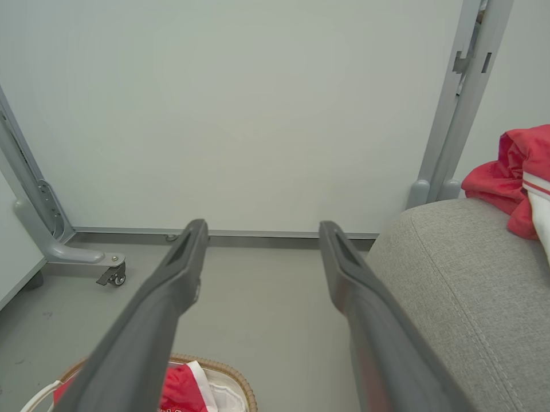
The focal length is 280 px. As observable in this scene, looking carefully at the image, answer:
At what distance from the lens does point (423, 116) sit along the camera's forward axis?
609 millimetres

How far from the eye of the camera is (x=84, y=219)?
31.36 inches

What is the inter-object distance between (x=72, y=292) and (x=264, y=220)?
0.56 meters

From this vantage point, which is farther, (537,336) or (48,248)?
(48,248)

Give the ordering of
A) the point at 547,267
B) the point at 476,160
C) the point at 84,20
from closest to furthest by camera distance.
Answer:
the point at 547,267 < the point at 84,20 < the point at 476,160

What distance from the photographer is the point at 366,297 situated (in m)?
0.07

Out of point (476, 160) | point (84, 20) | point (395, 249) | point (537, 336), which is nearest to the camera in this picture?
point (537, 336)

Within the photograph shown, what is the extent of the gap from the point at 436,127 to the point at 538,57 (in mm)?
207

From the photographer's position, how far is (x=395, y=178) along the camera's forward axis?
27.05 inches

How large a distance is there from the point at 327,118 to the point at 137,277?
647 millimetres

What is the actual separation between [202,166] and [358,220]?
16.86 inches

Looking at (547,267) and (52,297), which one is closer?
(547,267)

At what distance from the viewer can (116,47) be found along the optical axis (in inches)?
21.44

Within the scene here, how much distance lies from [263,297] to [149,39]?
2.060 ft

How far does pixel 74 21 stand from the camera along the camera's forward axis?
51.7cm

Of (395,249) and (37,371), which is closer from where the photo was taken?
(395,249)

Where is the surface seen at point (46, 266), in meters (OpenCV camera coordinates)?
(-0.667, 0.177, 0.754)

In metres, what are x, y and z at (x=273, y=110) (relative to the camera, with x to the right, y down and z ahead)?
(-0.003, -0.208, 0.611)

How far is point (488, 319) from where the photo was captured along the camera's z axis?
25.8cm

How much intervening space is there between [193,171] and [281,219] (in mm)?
264

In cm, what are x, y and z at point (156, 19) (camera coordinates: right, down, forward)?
(-22.9, -36.4, 51.8)

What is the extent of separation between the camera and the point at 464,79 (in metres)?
0.57

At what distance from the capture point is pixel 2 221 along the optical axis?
1.880 feet
